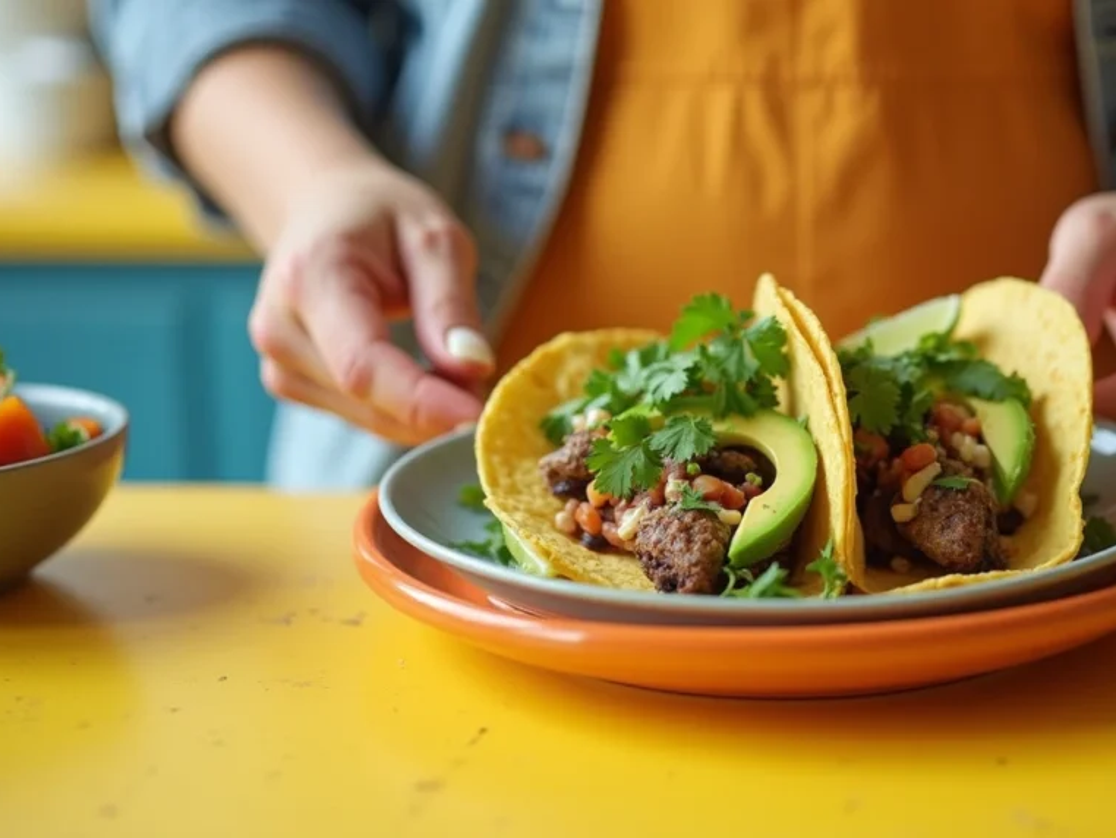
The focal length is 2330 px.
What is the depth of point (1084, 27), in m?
1.079
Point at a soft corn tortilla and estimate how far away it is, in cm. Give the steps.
Location: (563, 384)
Edges: (476, 456), (847, 429)
Size in the image = √((847 - 476)² + (456 - 429)²) = 372 px
Actual size ≈ 13.5 cm
Depth = focal length · actual size / size in the image = 2330 · 13.5 / 372 = 84.6 cm
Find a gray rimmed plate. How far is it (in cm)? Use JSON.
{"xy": [1110, 494], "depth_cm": 85.4}
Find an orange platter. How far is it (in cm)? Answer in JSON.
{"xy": [798, 646], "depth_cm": 68.2}
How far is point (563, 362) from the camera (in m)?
0.906
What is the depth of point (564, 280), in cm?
109.6
